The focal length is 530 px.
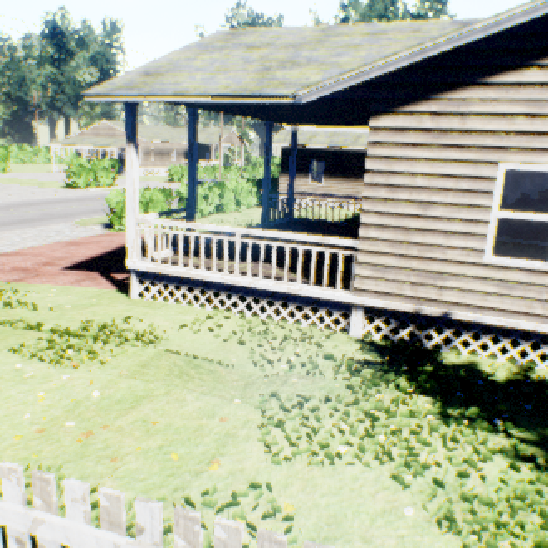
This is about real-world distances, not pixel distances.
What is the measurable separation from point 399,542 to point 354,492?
60 centimetres

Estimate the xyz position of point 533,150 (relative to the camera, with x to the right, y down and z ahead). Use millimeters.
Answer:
(3941, -1874, 8286)

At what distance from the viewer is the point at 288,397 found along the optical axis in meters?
5.88

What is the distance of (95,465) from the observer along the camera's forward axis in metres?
4.60

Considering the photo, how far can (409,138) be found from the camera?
8.90m

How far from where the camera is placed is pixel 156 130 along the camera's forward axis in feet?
245

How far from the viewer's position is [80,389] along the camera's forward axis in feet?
20.2

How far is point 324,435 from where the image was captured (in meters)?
5.18

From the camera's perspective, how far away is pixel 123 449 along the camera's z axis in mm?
4869

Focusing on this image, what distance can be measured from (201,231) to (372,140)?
54.3 ft

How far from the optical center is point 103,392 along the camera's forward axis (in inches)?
240

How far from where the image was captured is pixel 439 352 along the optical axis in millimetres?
9306

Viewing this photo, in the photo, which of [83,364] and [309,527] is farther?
[83,364]

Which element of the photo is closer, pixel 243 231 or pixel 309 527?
pixel 309 527

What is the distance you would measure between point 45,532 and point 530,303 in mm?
8171

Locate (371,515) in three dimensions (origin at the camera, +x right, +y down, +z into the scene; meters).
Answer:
(0.74, 1.86, 4.07)

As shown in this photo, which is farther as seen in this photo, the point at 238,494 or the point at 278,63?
the point at 278,63

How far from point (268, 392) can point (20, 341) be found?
4018 mm

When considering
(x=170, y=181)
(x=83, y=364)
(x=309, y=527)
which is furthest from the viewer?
(x=170, y=181)

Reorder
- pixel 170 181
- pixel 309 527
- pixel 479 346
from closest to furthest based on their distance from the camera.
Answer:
pixel 309 527 → pixel 479 346 → pixel 170 181

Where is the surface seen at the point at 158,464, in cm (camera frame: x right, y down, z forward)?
(-103, 169, 464)

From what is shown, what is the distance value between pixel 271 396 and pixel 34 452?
249 centimetres

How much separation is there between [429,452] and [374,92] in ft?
20.3
